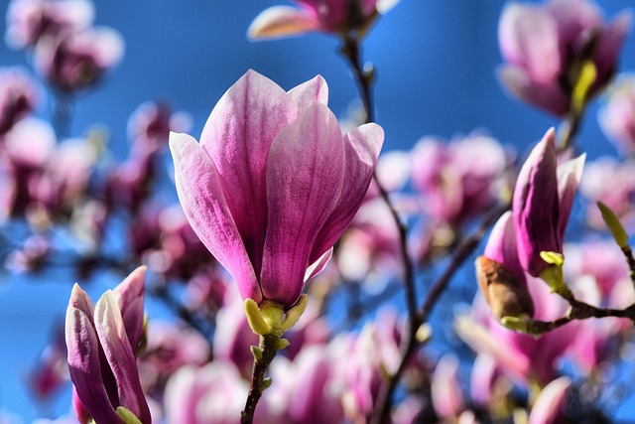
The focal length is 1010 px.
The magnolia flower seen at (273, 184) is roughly 3.3 in across.
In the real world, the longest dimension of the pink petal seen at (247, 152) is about 3.5 in.
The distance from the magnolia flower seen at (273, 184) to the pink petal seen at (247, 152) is 0.7 in.
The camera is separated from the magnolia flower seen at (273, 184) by 15.6 in.
